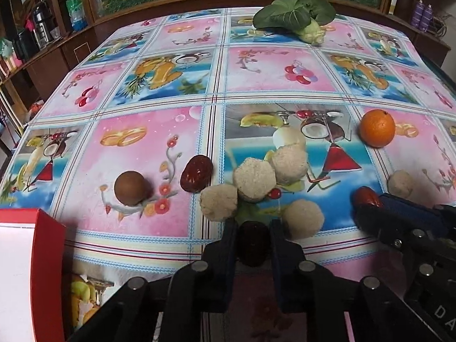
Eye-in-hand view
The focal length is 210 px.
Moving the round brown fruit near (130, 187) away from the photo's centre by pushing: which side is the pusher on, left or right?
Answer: right
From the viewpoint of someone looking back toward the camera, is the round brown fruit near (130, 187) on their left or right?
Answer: right
